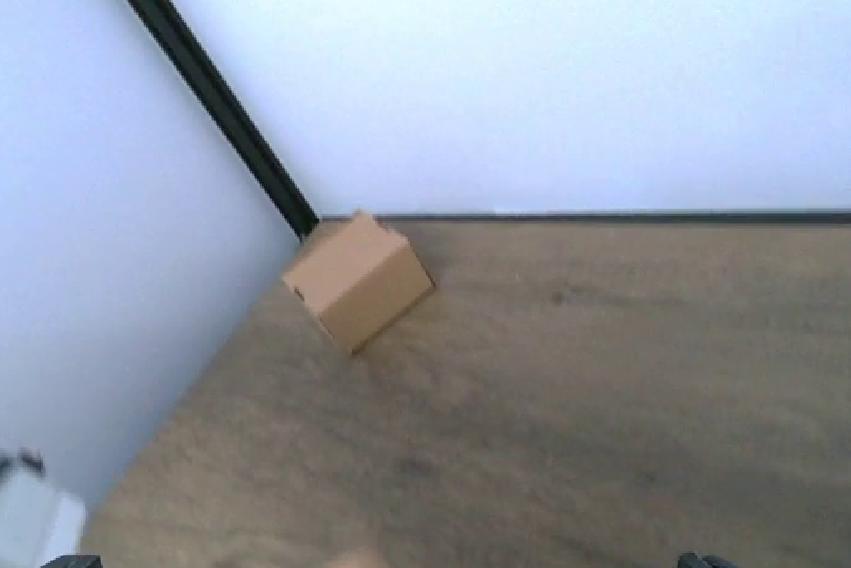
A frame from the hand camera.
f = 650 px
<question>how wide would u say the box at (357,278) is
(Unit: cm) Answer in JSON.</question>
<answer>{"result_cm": 11.0}</answer>
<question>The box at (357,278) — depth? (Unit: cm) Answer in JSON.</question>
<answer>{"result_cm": 60.4}</answer>
